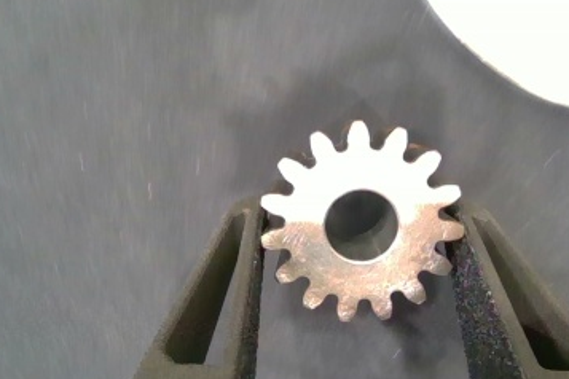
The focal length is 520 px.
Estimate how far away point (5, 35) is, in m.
0.139
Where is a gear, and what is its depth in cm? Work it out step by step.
Pixel: (362, 257)
Edges: (357, 121), (365, 298)
Apparent size = √((365 - 357)² + (298 - 121)²) = 177 px
True size ≈ 4.1 cm
Distance = focal length · true size / apparent size = 520 · 4.1 / 177 = 12.0 cm
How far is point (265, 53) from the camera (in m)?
0.142
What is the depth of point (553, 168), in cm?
15.0
